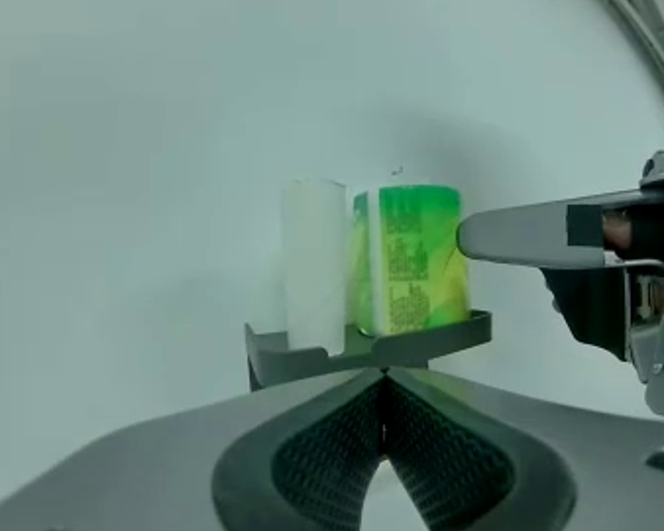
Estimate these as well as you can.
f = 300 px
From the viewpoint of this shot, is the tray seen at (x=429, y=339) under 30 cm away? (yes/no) Yes
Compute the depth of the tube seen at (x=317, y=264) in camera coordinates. ~16.7 cm
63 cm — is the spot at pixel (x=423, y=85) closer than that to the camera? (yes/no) Yes
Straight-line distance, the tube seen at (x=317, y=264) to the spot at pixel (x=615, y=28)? ~187.1 cm
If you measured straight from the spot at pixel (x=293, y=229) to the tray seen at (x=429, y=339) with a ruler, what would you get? ~10.3 cm
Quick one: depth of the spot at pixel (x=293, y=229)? ~17.1 cm
